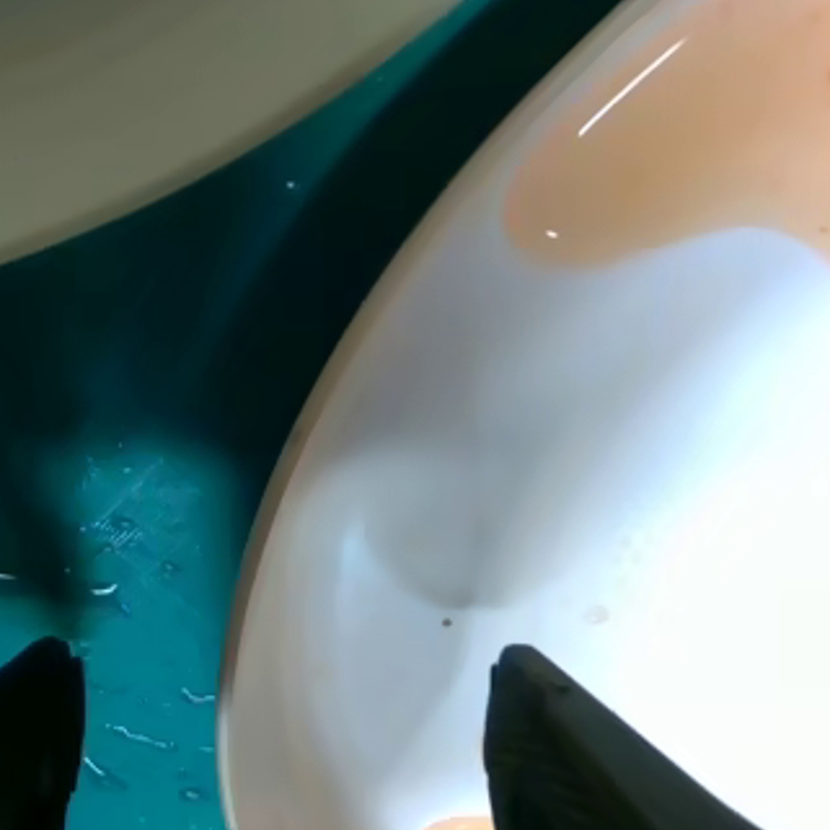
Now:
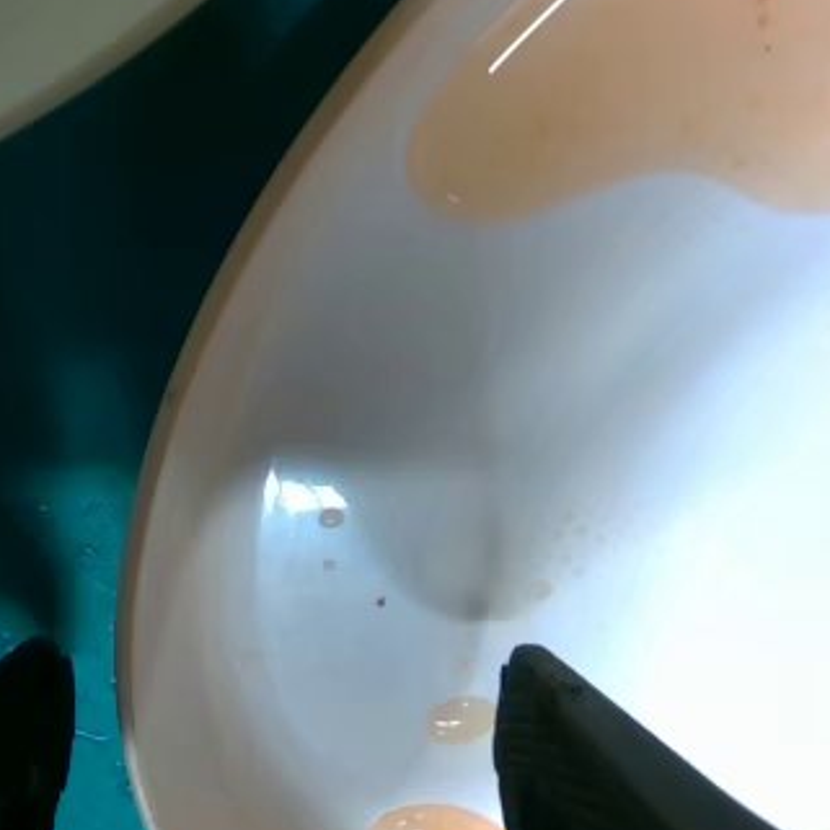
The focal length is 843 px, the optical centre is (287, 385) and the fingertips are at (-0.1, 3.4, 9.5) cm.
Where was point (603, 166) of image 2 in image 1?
[689, 215]
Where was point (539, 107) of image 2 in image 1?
[624, 163]
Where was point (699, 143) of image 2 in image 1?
[780, 200]
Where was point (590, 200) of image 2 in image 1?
[677, 248]
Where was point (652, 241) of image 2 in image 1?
[721, 290]
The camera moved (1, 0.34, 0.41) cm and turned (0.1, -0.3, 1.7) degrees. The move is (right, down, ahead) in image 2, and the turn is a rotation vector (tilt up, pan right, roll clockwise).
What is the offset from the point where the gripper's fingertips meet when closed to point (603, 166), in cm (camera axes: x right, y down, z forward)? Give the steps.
Match in image 1: (689, 215)
Lens distortion: small
With the camera's turn undone = (689, 215) rotated by (-0.1, 0.3, -1.7) degrees = (689, 204)
Parallax in x = 689 - 603 = 86 px
Pixels from centre = 689 - 287 = 402 px
Depth = (focal length * move right - pixels from centre * move ahead) / parallax = (843 * 1 - 402 * 0.41) / 86 = (843 - 164.82) / 86 = 678.18 / 86 = 7.9 cm
Right of the camera = (x - centre x) * depth / focal length = (603 - 287) * 7.9 / 843 = 3.0 cm
Down from the camera = (y - centre y) * depth / focal length = (166 - 385) * 7.9 / 843 = -2.1 cm
From the fingertips = (right, down, depth) - fingertips = (3.0, -2.1, 7.9) - (-0.1, 3.4, 9.5) = (3.1, -5.5, -1.6) cm
Between the fingers? no
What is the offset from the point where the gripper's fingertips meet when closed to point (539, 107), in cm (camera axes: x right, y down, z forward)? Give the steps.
Match in image 1: (624, 163)
Lens distortion: small
With the camera's turn undone = (624, 163) rotated by (-0.1, 0.3, -1.7) degrees = (622, 154)
Parallax in x = 622 - 539 = 83 px
Pixels from centre = 622 - 287 = 335 px
Depth = (focal length * move right - pixels from centre * move ahead) / parallax = (843 * 1 - 335 * 0.41) / 83 = (843 - 137.35) / 83 = 705.65 / 83 = 8.5 cm
Right of the camera = (x - centre x) * depth / focal length = (539 - 287) * 8.5 / 843 = 2.5 cm
Down from the camera = (y - centre y) * depth / focal length = (107 - 385) * 8.5 / 843 = -2.8 cm
From the fingertips = (right, down, depth) - fingertips = (2.5, -2.8, 8.5) - (-0.1, 3.4, 9.5) = (2.6, -6.2, -1.0) cm
Between the fingers? no
